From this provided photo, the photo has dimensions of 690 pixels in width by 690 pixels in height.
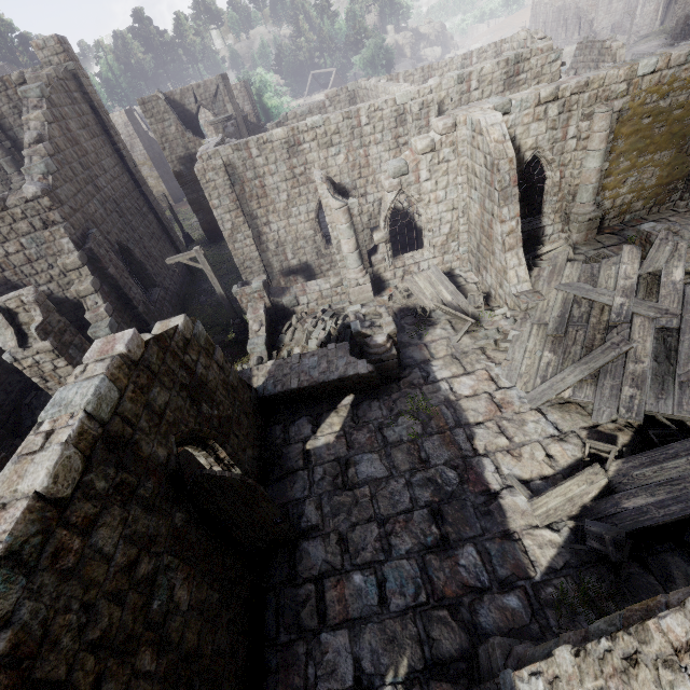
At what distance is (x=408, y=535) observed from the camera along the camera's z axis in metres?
8.00

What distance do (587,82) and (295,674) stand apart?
61.9 feet

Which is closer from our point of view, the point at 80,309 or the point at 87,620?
the point at 87,620

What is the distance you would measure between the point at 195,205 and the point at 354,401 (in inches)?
994

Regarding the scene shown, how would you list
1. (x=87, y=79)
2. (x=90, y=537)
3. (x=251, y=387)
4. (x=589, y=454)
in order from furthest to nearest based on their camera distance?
(x=87, y=79) > (x=251, y=387) > (x=589, y=454) > (x=90, y=537)

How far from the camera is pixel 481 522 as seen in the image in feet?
25.8

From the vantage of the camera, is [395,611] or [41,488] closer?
[41,488]

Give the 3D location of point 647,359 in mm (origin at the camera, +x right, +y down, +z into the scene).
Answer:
(7821, 376, 8922)

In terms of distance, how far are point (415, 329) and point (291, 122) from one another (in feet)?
59.5

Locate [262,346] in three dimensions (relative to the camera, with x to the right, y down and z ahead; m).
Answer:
(-3.30, 0.06, 13.81)

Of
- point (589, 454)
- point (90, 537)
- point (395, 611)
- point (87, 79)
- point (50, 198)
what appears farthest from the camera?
point (87, 79)

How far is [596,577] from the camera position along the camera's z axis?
21.3 ft

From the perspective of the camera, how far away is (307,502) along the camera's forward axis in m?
9.21

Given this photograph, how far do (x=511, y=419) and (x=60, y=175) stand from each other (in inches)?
735

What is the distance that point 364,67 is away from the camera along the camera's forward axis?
68938 mm

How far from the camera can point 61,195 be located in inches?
525

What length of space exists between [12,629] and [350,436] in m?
7.97

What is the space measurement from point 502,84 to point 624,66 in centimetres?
465

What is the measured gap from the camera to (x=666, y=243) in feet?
33.1

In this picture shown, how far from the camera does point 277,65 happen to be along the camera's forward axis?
79.7 meters

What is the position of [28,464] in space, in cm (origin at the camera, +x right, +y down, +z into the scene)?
(-367, 138, 400)

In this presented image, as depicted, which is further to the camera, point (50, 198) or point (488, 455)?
point (50, 198)

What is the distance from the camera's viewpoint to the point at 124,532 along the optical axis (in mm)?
4676
